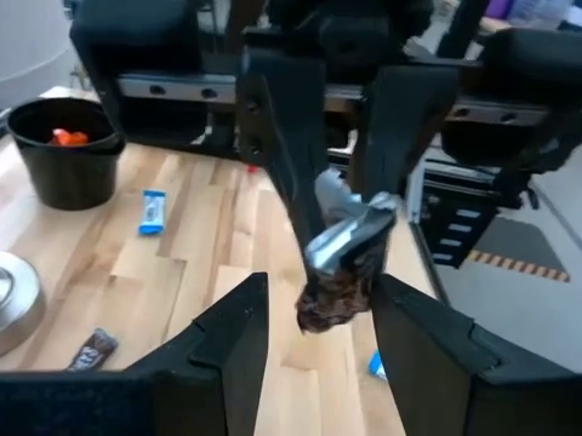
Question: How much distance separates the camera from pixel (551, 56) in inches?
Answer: 5.3 inches

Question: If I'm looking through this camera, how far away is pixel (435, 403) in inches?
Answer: 2.8 inches

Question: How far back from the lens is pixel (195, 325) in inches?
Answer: 2.9 inches

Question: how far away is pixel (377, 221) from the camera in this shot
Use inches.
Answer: 3.6 inches

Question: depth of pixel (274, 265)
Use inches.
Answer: 22.0 inches

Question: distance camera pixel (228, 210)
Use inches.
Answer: 25.0 inches

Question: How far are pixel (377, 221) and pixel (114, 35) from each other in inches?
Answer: 4.0 inches

